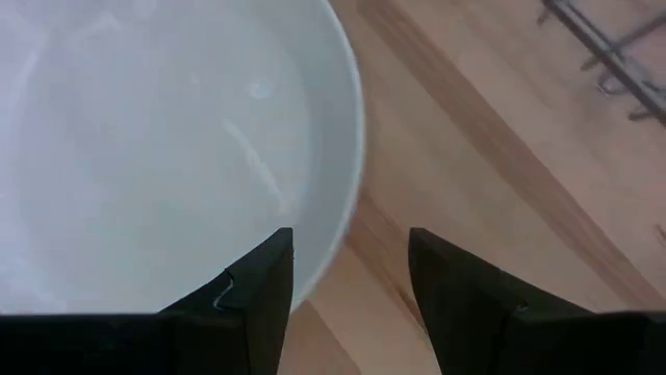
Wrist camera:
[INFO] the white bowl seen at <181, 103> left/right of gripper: left
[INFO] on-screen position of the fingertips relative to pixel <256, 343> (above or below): above
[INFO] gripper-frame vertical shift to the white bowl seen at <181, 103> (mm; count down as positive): -33
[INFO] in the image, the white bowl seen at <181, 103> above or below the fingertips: above
